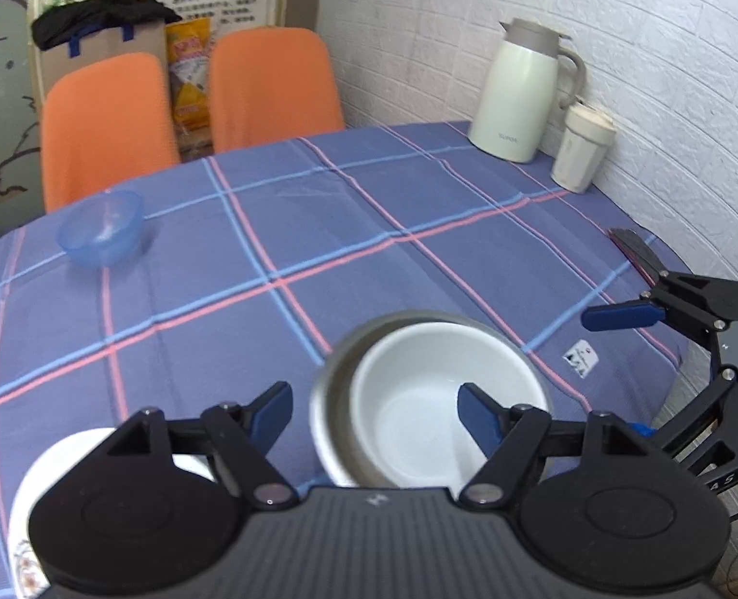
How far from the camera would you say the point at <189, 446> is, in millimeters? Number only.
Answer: 82
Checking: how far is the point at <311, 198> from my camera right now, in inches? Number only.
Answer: 15.6
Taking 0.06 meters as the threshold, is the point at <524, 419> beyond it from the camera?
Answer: Yes
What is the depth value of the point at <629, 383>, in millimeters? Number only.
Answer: 265
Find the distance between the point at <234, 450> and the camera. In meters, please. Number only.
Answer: 0.074
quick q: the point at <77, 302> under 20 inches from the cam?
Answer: Yes
